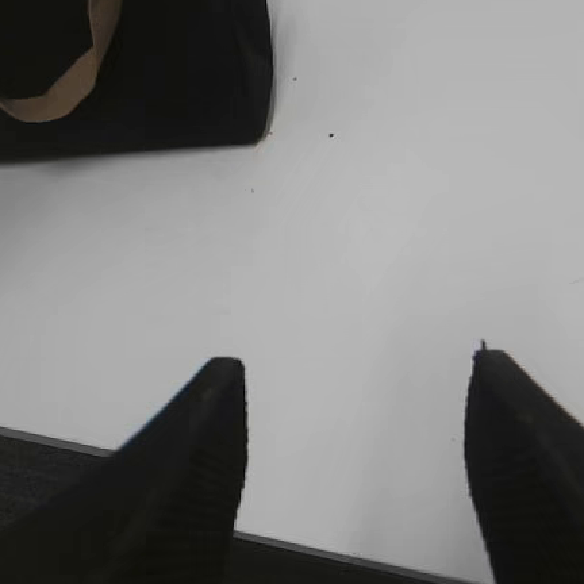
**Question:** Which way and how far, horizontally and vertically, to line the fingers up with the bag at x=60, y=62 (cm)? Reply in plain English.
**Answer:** Shift 18.0 cm to the left and 1.8 cm up.

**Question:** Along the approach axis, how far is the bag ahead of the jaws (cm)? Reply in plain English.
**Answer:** 33.9 cm in the pointing direction.

